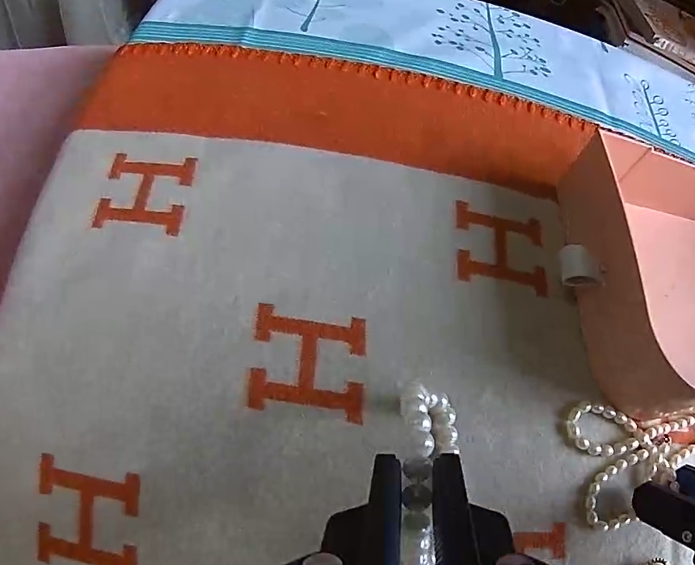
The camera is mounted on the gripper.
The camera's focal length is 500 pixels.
Operator: Assess if the surface at (119, 128) is at a larger distance from the camera than the surface at (158, 508). Yes or no?
Robot: yes
Operator: I'd like the distance from the camera to the surface at (94, 353). No need to be exact. Use a full sentence.
Robot: The surface at (94, 353) lies at roughly 7 inches from the camera.
Operator: How much distance separates the camera from the surface at (380, 271)? No need to be exact. Use a full sentence.
Robot: The camera is separated from the surface at (380, 271) by 9 inches.
Operator: Distance of the surface at (194, 340) from camera < 10 inches? Yes or no?
Robot: yes
Operator: Say the depth of the surface at (306, 283). No need to be exact. Use a full sentence.
Robot: The surface at (306, 283) has a depth from the camera of 8 inches.
Operator: Find the distance between the surface at (306, 283) and the surface at (194, 340). No need to be exact. Use a full sentence.
Robot: The distance of the surface at (306, 283) from the surface at (194, 340) is about 2 inches.
Operator: camera to the surface at (23, 318) distance pls
No need to be exact. Use a full sentence.
Robot: The surface at (23, 318) lies at roughly 7 inches from the camera.
